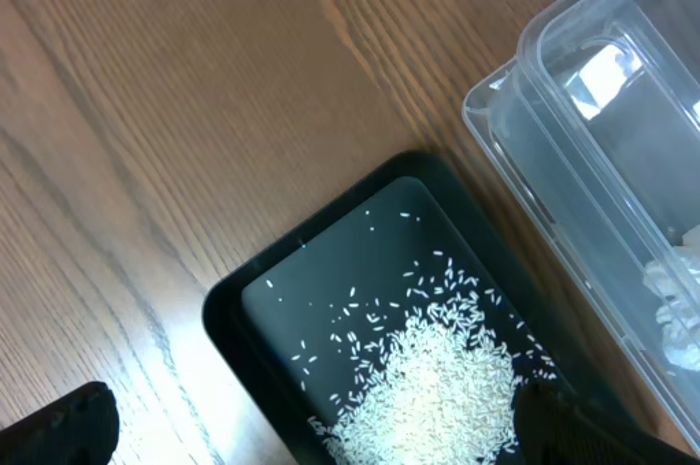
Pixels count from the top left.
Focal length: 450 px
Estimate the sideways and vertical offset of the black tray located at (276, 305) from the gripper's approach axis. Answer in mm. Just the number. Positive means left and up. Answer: (25, -109)
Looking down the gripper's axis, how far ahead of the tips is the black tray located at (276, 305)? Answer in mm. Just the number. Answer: 202
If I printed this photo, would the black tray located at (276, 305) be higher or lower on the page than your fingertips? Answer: higher
